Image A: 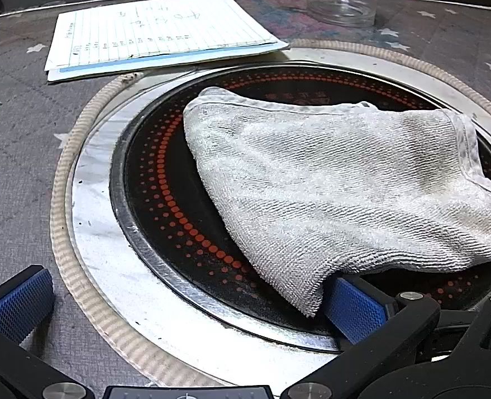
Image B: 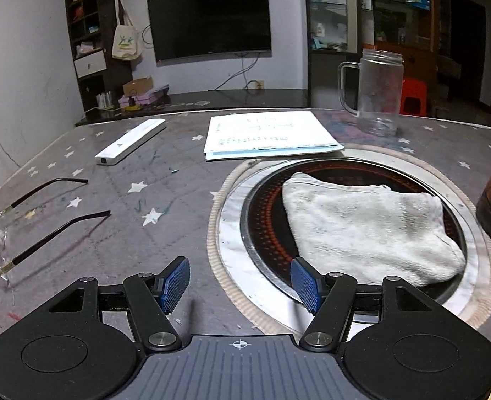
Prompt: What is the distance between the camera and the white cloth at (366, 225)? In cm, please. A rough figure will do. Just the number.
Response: 21

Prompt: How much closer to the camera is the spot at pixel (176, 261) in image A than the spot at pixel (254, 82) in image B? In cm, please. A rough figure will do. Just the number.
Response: 196

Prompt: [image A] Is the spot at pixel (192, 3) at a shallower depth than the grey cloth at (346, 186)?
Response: no

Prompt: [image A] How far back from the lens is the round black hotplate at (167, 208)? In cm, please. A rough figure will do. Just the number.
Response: 19

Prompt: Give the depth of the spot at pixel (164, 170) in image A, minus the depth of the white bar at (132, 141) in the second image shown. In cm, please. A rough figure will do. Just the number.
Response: -17

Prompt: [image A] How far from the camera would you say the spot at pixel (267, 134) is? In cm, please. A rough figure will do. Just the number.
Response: 21

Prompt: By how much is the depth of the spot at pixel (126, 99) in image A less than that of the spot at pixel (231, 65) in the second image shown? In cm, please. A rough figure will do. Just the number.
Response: 179

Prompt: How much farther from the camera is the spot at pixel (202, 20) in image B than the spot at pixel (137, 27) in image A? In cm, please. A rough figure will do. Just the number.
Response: 144

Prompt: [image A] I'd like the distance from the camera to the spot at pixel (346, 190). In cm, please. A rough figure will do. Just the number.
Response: 19

